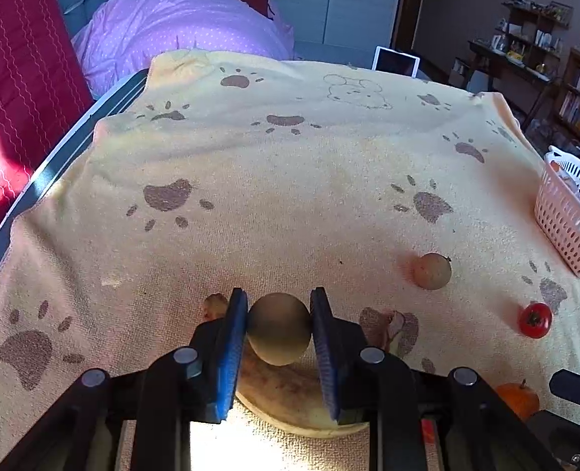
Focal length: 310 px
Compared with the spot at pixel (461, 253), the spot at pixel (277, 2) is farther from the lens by 261 cm.
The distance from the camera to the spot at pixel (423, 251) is 23 cm.
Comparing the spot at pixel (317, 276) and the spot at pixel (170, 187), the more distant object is the spot at pixel (170, 187).
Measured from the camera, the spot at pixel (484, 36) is 249 cm away.
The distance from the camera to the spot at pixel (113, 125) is 29 cm.
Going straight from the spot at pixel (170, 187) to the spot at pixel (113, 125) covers 13 cm.
